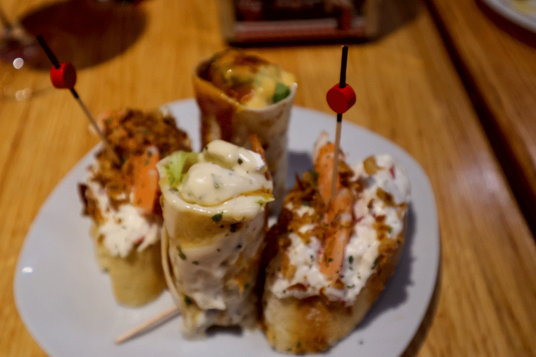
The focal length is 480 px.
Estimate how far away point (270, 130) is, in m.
0.240
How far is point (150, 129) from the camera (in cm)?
24.9
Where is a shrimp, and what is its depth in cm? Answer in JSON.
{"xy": [333, 211], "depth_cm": 21.8}
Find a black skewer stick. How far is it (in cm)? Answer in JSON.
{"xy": [338, 125], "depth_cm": 19.8}
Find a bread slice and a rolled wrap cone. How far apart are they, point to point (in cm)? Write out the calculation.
Bread slice: at (361, 260), depth ≈ 20.9 cm
Rolled wrap cone: at (212, 259), depth ≈ 19.8 cm
Difference in the image plane ≈ 6.4 cm
Depth difference = 20.9 - 19.8 = 1.1 cm
Total distance = √(difference in the image plane² + depth difference²) = √(6.4² + 1.1²) = 6.5 cm
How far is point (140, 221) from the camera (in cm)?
22.8
